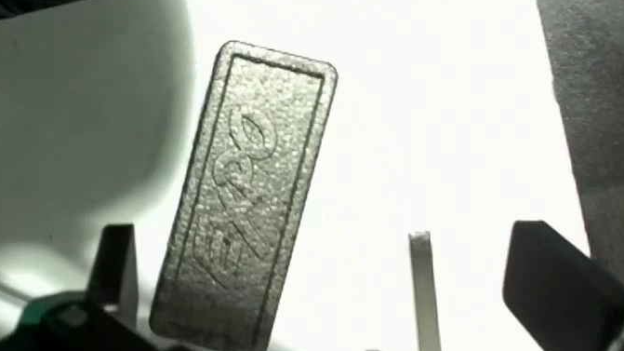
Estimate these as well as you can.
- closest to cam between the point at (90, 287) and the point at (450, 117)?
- The point at (90, 287)
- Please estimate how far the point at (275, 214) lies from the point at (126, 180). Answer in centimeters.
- ~7.5 centimetres
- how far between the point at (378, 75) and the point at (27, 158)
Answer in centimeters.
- ~16.4 centimetres
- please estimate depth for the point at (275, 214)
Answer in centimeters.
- ~28.2 centimetres
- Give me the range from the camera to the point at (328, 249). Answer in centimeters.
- ~30.1 centimetres
